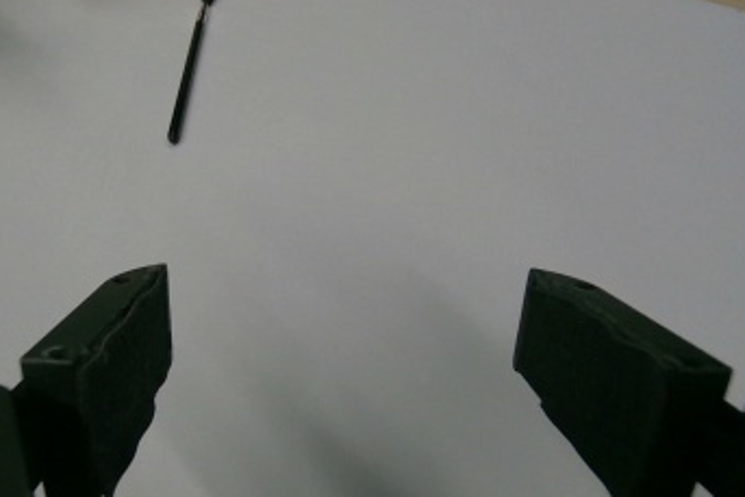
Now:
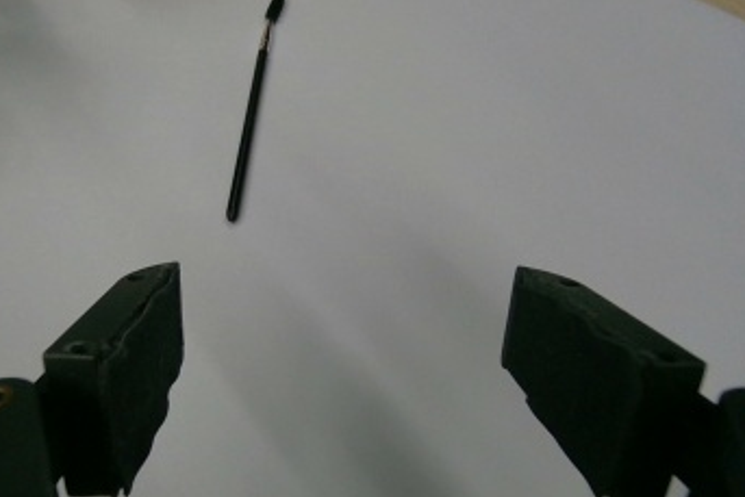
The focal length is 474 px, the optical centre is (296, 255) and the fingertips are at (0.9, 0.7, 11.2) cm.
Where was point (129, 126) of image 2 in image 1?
[80, 87]
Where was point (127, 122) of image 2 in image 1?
[78, 84]
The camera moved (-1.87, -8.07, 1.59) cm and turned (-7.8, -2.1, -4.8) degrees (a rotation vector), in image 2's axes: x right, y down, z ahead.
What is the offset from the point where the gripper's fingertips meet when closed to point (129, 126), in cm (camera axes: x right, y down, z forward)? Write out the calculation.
Match in image 1: (80, 87)
Lens distortion: small
With the camera's turn undone = (80, 87) rotated by (7.8, 2.1, 4.8) degrees = (106, -4)
Disparity in y = -4 - 126 = -130 px
Pixels from centre = -4 - 255 = -259 px
Depth = (focal length × move down - pixels from centre × move ahead) / disparity = (474 × (-8.07) - (-259) × 1.59) / (-130) = (-3825.18 - (-411.81)) / (-130) = -3413.37 / (-130) = 26.3 cm
Right of the camera = (x - centre x) × depth / focal length = (129 - 296) × 26.3 / 474 = -9.3 cm
Down from the camera = (y - centre y) × depth / focal length = (126 - 255) × 26.3 / 474 = -7.2 cm
Offset = (right, down, depth) - fingertips = (-9.3, -7.2, 26.3) - (0.9, 0.7, 11.2) = (-10.2, -7.9, 15.1) cm
Would closing now pinch that exact spot? no
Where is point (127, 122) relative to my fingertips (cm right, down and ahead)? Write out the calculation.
Match in image 1: (78, 84)
Lens distortion: small
With the camera's turn undone = (78, 84) rotated by (7.8, 2.1, 4.8) degrees = (104, -8)
Disparity in y = -8 - 122 = -130 px
Pixels from centre = -8 - 255 = -263 px
Depth = (focal length × move down - pixels from centre × move ahead) / disparity = (474 × (-8.07) - (-263) × 1.59) / (-130) = (-3825.18 - (-418.17)) / (-130) = -3407.01 / (-130) = 26.2 cm
Right of the camera = (x - centre x) × depth / focal length = (127 - 296) × 26.2 / 474 = -9.3 cm
Down from the camera = (y - centre y) × depth / focal length = (122 - 255) × 26.2 / 474 = -7.4 cm
Offset = (right, down, depth) - fingertips = (-9.3, -7.4, 26.2) - (0.9, 0.7, 11.2) = (-10.2, -8.1, 15.0) cm
Would closing now pinch that exact spot? no
